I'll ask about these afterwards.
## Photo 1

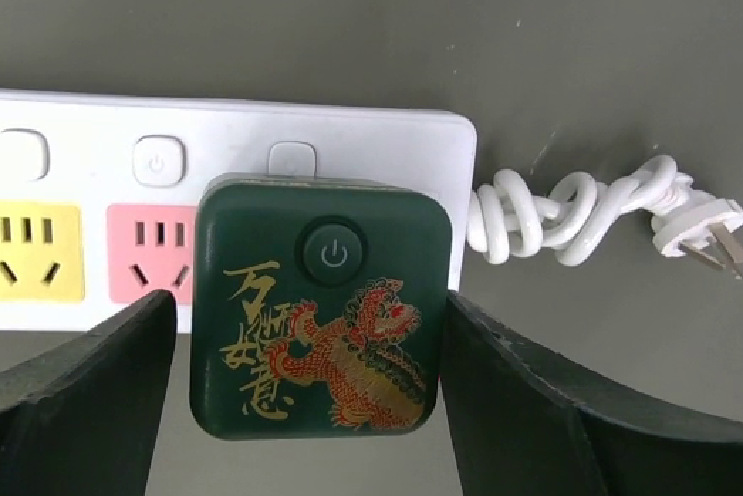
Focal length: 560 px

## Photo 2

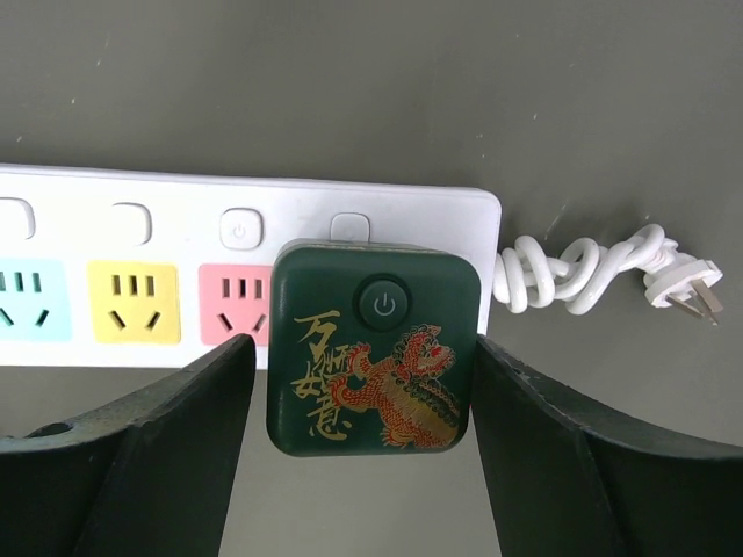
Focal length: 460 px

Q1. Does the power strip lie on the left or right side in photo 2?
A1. left

